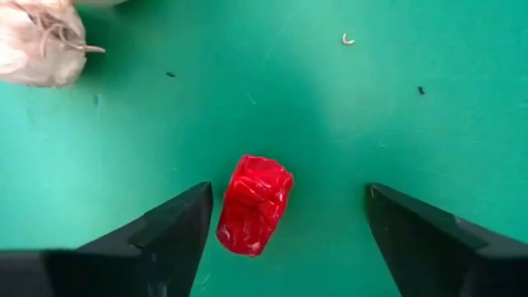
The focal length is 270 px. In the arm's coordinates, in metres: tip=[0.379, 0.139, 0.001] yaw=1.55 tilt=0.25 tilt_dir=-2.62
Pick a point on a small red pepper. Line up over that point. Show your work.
Small red pepper: pixel (253, 205)
Going straight down, the gripper lands at: (288, 194)
Error right in the picture ≈ -0.011 m
Error up in the picture ≈ 0.003 m
Picture right, in the arm's axes = (cos(yaw), sin(yaw)) = (cos(1.55), sin(1.55)) = (0.021, 1.000)
Picture up, in the arm's axes = (-sin(yaw), cos(yaw)) = (-1.000, 0.021)
Move = error right * picture right + error up * picture up = -0.011 * (0.021, 1.000) + 0.003 * (-1.000, 0.021) = (-0.003, -0.011) m
New position = tip + move = (0.379, 0.139) + (-0.003, -0.011) = (0.376, 0.128) m
Distance to move = sqrt((-0.003)^2 + (-0.011)^2) = 0.011 m
Lined up to begin with (within 0.02 m)? 0.011 < 0.02, so yes
